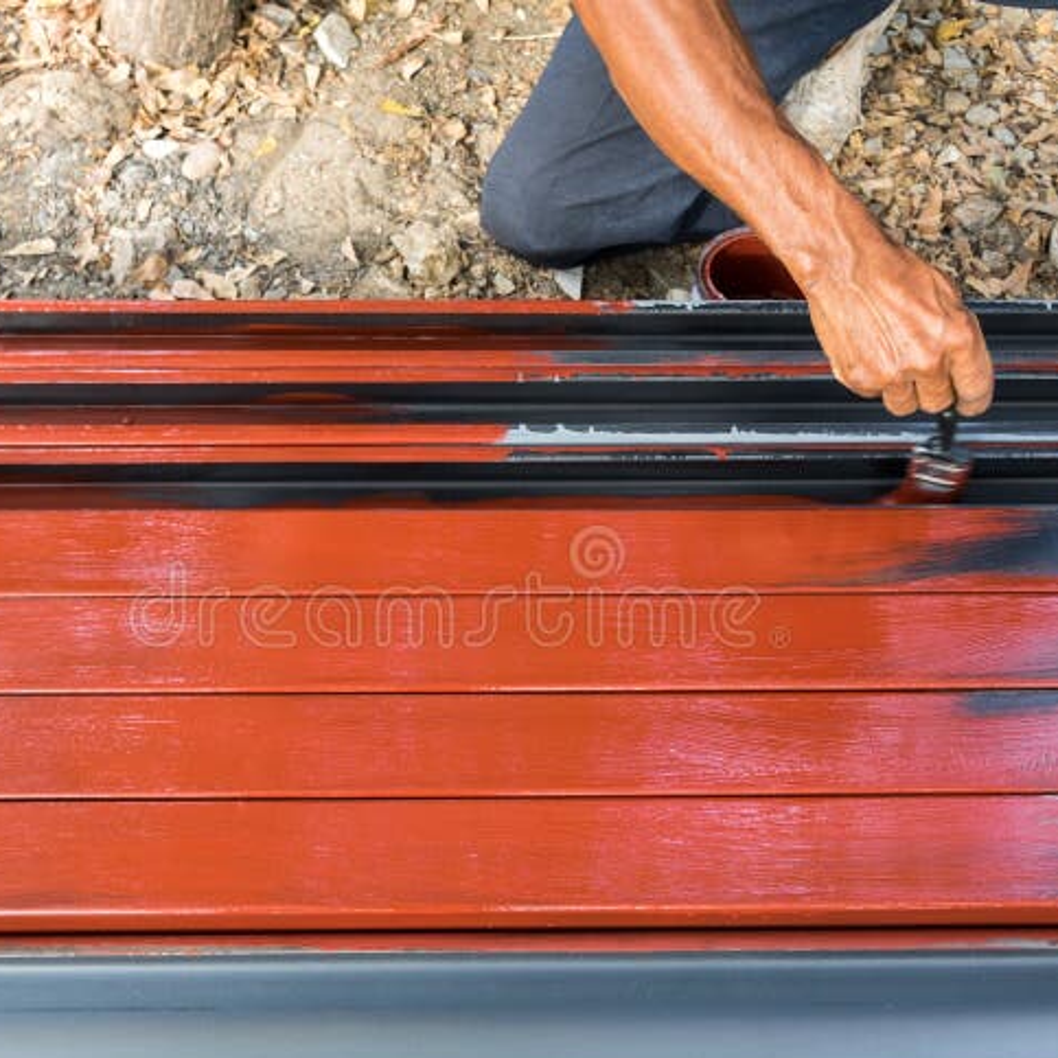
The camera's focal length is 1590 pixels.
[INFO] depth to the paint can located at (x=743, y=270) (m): 1.37
